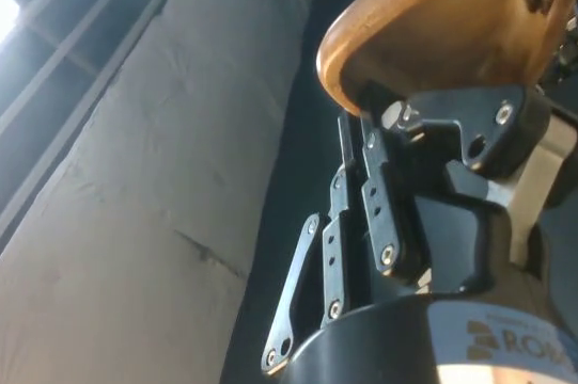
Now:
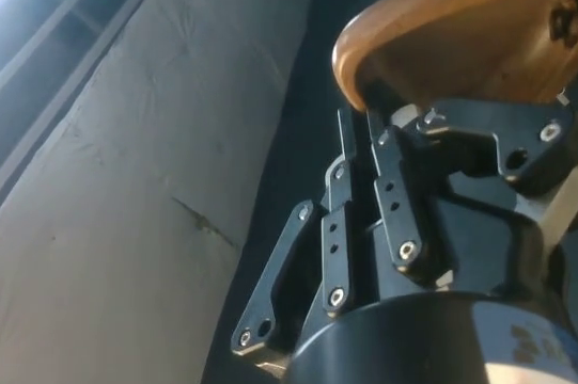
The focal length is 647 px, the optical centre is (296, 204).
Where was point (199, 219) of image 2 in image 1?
[203, 250]
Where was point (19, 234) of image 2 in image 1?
[23, 276]
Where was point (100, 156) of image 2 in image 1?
[101, 194]
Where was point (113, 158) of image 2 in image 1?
[114, 196]
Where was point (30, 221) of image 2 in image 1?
[34, 262]
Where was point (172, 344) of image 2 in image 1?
[181, 378]
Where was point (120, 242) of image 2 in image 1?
[124, 279]
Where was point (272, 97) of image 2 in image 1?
[270, 127]
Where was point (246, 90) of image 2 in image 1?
[243, 122]
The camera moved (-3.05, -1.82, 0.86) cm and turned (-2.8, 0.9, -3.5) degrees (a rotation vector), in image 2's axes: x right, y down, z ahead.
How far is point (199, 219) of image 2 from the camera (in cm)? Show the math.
In image 1: (203, 250)
Lens distortion: small
Corrected for the turn = (203, 250) rotated by (2.8, -0.9, 3.5) degrees = (191, 212)
Parallax in x = 191 - 199 = -8 px, too small to triangulate
Depth ≈ 231.8 cm
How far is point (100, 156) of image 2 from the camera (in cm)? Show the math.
In image 1: (101, 194)
Lens distortion: small
Corrected for the turn = (101, 194) rotated by (2.8, -0.9, 3.5) degrees = (91, 150)
Parallax in x = 91 - 100 = -9 px, too small to triangulate
Depth ≈ 208.5 cm
